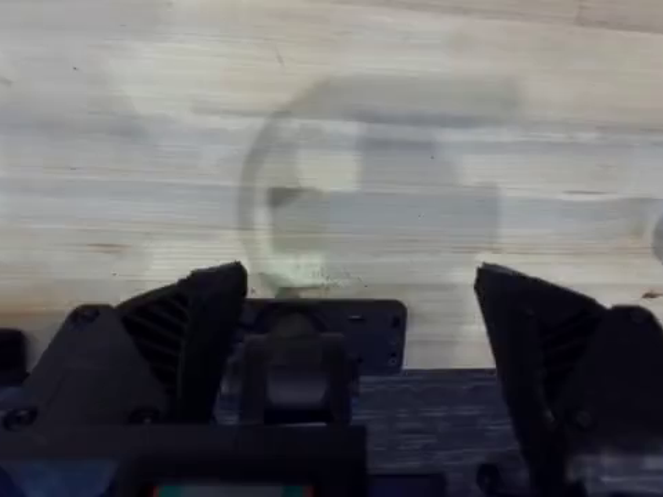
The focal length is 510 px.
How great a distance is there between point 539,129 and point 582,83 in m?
0.052

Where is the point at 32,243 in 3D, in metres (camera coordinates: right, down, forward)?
(-0.237, -0.004, 0.414)

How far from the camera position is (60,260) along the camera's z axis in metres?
0.419

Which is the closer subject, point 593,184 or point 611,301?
point 593,184

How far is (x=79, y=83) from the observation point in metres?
0.385

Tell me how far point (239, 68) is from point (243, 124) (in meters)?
0.042

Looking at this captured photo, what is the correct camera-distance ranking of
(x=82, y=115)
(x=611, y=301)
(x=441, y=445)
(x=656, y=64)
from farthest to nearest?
(x=441, y=445), (x=611, y=301), (x=656, y=64), (x=82, y=115)

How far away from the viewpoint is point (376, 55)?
39.6cm

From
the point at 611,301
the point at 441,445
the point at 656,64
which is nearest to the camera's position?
the point at 656,64

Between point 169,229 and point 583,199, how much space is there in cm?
36.2

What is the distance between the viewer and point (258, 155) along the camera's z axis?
0.410m

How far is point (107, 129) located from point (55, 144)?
0.040 m

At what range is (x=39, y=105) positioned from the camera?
1.269 feet

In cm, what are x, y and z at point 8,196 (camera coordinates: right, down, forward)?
(-24.8, -4.0, 40.3)

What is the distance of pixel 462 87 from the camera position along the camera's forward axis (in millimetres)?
409

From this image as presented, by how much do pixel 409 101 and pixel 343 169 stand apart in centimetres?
7.7

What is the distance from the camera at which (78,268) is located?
1.387ft

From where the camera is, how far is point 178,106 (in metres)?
0.394

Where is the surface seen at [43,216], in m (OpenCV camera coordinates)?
(-0.226, -0.026, 0.409)

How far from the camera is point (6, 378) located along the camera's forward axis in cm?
43.6

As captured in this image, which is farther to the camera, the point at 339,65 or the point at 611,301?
the point at 611,301

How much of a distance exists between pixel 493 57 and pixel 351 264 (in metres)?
0.209
